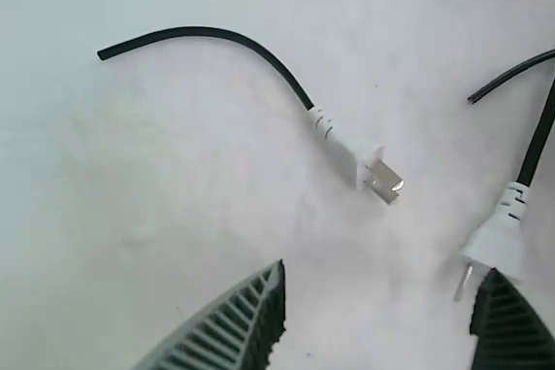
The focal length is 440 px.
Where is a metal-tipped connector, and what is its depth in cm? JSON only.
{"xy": [384, 182], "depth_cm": 16.7}
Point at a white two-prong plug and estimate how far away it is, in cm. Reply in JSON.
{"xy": [492, 247], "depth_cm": 16.3}
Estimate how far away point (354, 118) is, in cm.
19.2
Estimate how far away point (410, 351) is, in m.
0.168
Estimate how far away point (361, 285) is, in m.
0.176
